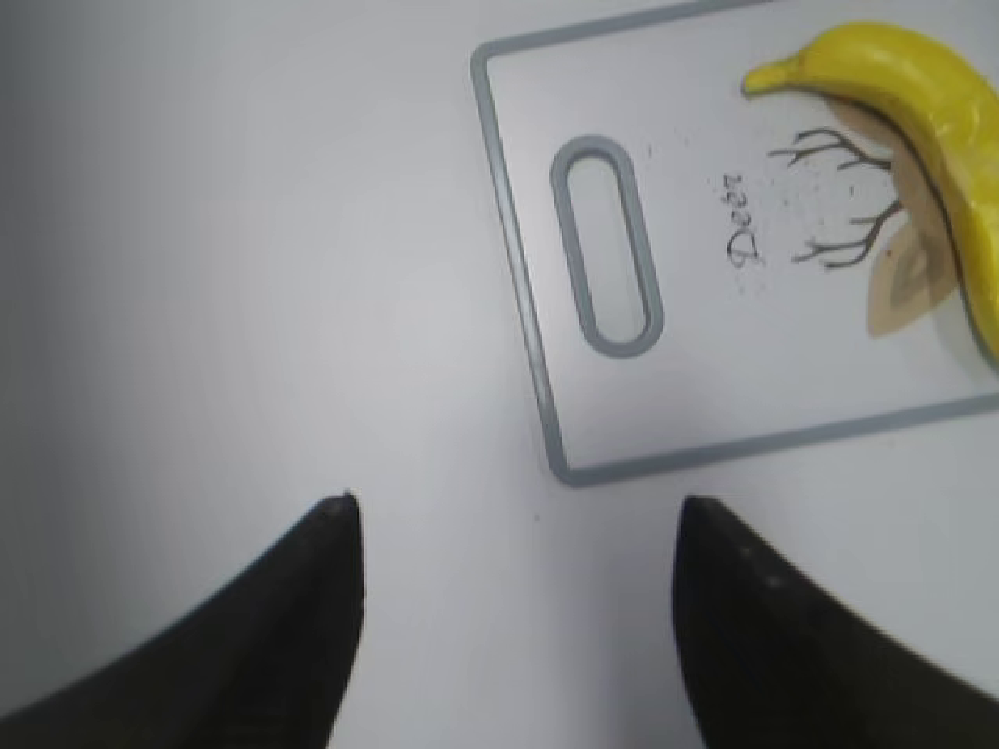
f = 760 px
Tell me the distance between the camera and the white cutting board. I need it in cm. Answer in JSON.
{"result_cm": 36.7}
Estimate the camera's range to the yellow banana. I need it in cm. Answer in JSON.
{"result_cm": 33.8}
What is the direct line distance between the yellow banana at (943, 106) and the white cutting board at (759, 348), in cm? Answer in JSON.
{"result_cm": 13.0}
